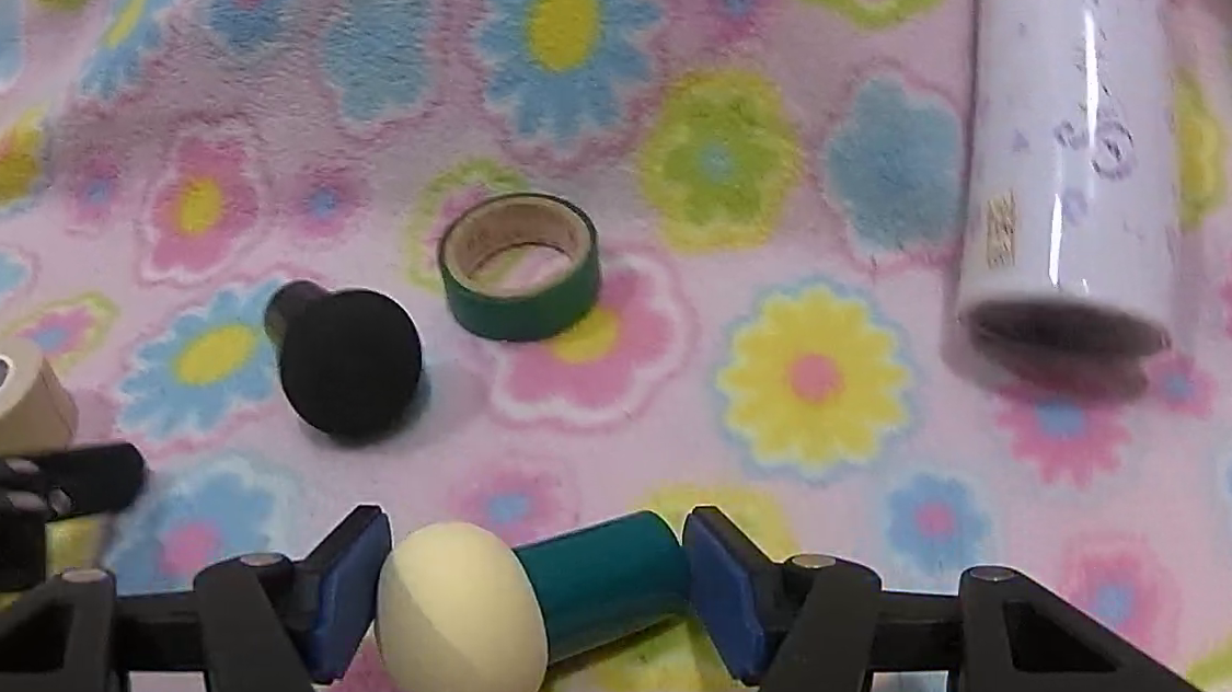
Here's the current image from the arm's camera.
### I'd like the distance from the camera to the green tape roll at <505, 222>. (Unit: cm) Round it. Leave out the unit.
26

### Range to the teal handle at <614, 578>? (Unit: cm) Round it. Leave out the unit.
13

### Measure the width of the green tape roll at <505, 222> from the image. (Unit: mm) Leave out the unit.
46

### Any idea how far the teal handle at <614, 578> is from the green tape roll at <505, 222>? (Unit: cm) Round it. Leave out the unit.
15

